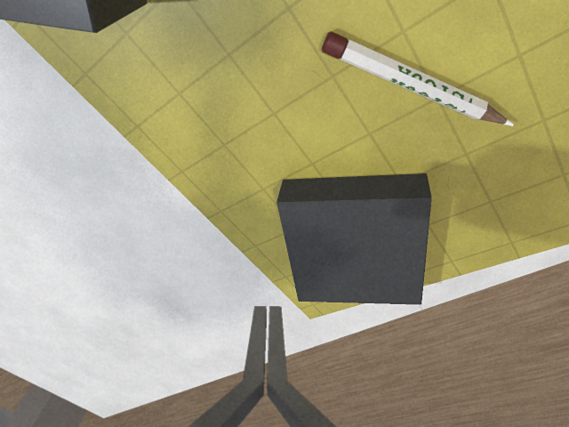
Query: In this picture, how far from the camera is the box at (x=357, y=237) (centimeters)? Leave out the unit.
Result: 22.3
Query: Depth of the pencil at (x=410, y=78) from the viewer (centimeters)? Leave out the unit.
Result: 17.5
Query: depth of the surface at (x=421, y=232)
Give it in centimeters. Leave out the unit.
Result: 21.3
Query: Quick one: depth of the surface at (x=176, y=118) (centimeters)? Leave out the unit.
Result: 21.8
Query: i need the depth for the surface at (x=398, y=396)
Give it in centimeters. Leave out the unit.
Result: 228.4
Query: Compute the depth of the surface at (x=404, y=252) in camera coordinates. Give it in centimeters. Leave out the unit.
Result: 22.4
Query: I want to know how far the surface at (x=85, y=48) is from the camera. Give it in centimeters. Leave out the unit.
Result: 19.9
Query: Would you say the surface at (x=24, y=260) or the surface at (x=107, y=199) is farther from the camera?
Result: surface at (x=24, y=260)
